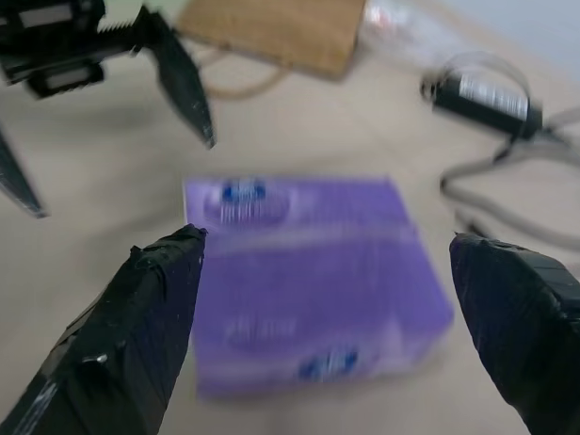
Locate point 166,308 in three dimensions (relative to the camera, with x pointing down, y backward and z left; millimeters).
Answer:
(18, -72, 24)

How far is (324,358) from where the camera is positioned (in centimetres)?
15.3

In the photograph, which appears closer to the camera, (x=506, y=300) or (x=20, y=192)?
(x=506, y=300)

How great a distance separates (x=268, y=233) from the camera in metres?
0.168

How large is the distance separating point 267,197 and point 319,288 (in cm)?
5.1

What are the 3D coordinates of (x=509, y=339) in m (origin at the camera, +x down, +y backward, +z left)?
(0.024, -0.072, -0.043)

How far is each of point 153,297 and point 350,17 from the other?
385 mm

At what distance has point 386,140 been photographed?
31.0 centimetres

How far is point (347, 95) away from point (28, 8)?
0.259 metres

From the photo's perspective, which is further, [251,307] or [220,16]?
[220,16]

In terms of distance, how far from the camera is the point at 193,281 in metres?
0.088

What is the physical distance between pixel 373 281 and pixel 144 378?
0.377 ft

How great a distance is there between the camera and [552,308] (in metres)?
0.061

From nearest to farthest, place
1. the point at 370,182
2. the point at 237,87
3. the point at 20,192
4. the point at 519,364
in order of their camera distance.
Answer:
the point at 519,364, the point at 20,192, the point at 370,182, the point at 237,87

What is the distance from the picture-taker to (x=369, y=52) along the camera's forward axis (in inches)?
16.22

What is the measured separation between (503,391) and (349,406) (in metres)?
0.107

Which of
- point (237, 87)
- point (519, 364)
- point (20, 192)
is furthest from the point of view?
point (237, 87)

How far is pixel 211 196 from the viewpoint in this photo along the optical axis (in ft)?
0.573

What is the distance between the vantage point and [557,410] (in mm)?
62

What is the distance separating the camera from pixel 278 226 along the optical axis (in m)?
0.171

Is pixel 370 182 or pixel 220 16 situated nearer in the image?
pixel 370 182

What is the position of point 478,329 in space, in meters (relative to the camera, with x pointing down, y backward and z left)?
(0.026, -0.085, -0.043)

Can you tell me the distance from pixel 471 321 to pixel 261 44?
1.135 ft
